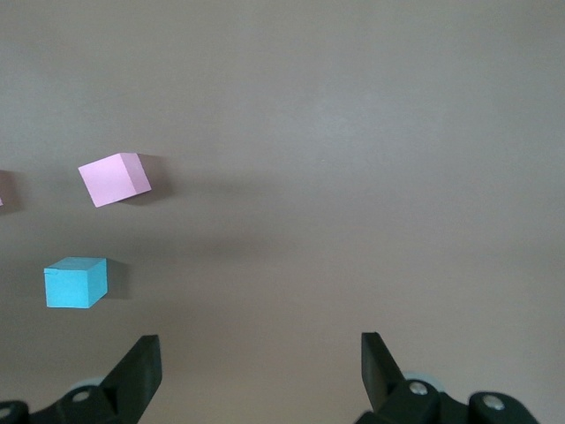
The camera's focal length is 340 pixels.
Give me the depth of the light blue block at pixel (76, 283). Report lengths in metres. 0.488 metres
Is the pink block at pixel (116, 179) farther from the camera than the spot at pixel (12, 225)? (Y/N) N
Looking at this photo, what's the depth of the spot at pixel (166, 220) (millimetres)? 534 millimetres
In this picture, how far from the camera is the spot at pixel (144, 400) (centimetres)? 13.0 centimetres
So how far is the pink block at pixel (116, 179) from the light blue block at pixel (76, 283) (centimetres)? 16.4 centimetres
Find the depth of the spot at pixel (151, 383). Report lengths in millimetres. 139 millimetres
